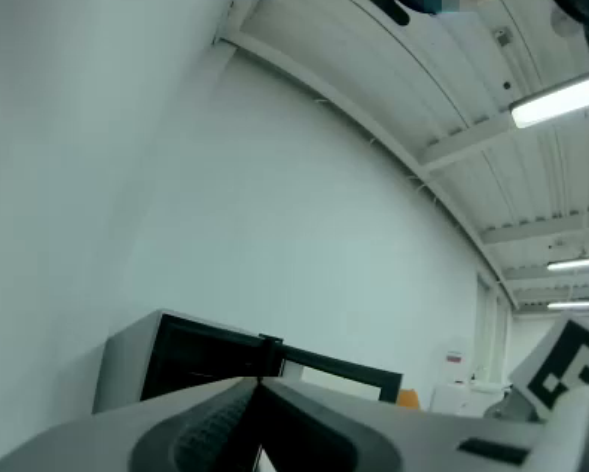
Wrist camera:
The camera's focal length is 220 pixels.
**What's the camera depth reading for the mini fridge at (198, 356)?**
about 59.6 cm

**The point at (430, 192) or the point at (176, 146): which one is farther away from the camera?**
the point at (430, 192)

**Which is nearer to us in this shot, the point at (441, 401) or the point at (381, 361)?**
the point at (381, 361)

